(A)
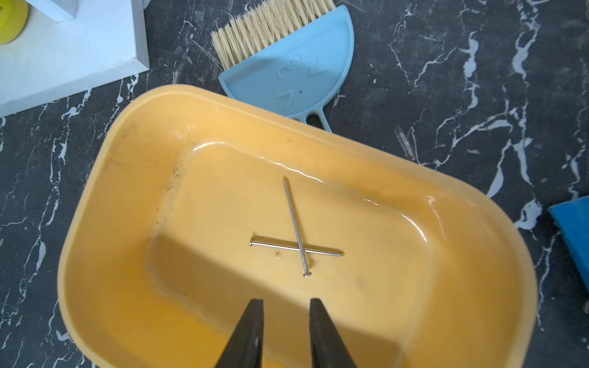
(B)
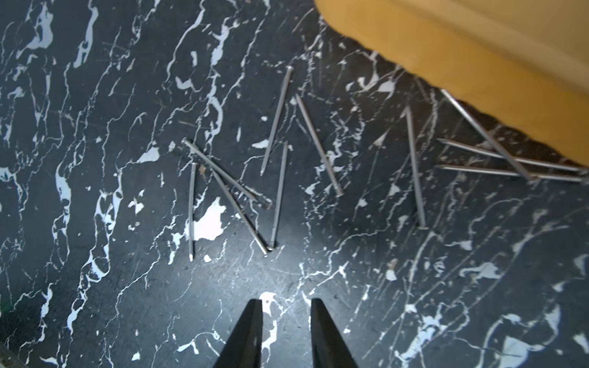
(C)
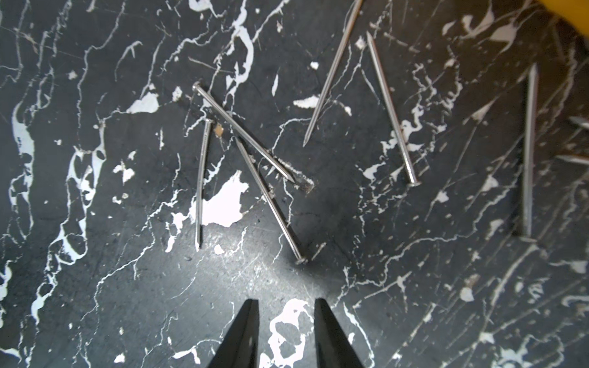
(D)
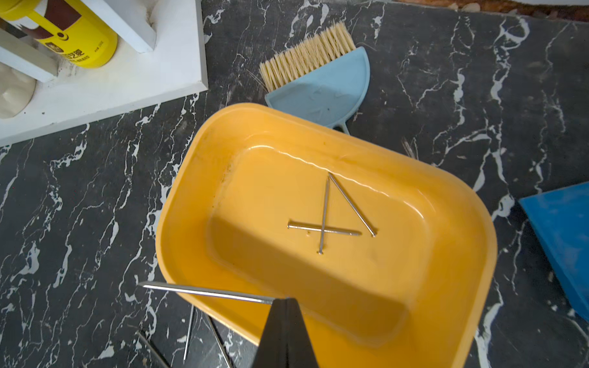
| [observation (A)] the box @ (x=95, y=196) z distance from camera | 5.4 inches |
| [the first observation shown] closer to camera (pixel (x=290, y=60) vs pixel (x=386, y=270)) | pixel (x=386, y=270) |
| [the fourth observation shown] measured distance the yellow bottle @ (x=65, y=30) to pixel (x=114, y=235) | 8.9 inches |
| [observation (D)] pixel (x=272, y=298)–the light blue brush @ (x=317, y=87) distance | 8.3 inches |
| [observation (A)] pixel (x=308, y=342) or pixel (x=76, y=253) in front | pixel (x=76, y=253) |
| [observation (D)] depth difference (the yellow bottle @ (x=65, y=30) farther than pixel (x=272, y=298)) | 3.0 inches |
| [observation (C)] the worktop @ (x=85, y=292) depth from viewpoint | 5.8 inches |
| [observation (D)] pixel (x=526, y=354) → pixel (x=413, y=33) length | 12.2 inches |
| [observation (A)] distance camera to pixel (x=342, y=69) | 7.3 inches |
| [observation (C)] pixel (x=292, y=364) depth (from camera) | 5.1 inches |
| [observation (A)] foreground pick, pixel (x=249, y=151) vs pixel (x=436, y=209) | pixel (x=436, y=209) |
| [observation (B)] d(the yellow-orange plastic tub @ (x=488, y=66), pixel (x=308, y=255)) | 5.3 inches |
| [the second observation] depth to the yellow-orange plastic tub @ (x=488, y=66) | 3.9 inches |
